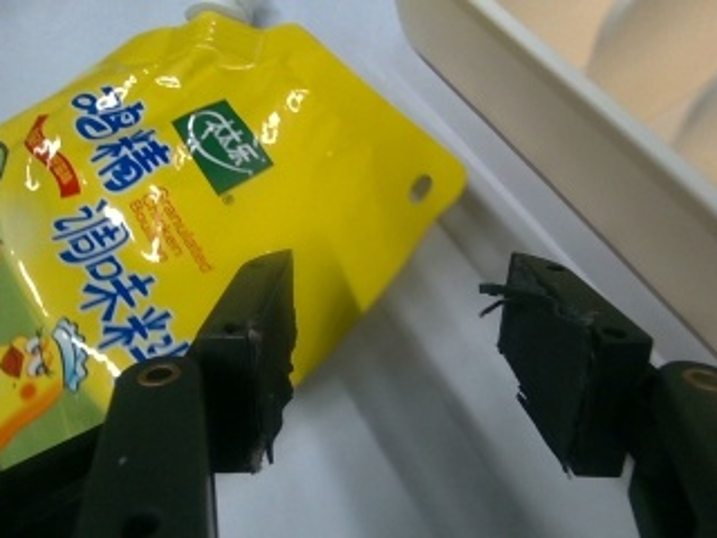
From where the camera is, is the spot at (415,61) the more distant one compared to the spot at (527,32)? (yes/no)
yes
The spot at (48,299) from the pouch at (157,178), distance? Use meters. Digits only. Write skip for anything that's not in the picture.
0.046
